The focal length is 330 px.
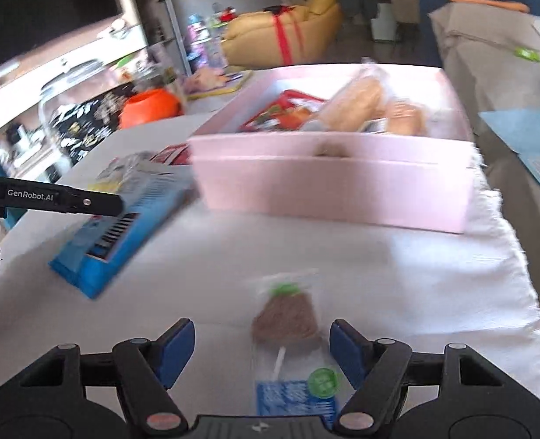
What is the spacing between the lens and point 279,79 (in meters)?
0.36

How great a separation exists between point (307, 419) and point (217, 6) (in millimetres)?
4022

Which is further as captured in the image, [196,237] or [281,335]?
[196,237]

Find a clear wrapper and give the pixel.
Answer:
(287,321)

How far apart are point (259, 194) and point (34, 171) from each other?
6.120ft

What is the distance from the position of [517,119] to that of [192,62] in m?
2.98

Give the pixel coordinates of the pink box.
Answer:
[335, 185]

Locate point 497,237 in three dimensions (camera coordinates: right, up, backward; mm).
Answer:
(152, -8, -180)

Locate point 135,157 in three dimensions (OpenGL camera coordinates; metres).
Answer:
(-0.156, 0.074, -0.356)

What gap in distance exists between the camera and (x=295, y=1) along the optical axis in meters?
3.47

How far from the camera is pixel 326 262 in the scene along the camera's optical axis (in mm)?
197

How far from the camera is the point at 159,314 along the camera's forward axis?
0.19 m

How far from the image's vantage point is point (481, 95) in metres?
0.70

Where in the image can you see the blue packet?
[125,224]

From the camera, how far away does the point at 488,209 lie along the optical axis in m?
0.20

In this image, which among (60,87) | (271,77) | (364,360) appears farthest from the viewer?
(60,87)

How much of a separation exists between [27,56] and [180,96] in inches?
59.21

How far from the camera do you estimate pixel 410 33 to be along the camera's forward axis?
2.81 meters

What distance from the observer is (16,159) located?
5.130 ft

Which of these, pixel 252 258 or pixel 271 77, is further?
pixel 271 77
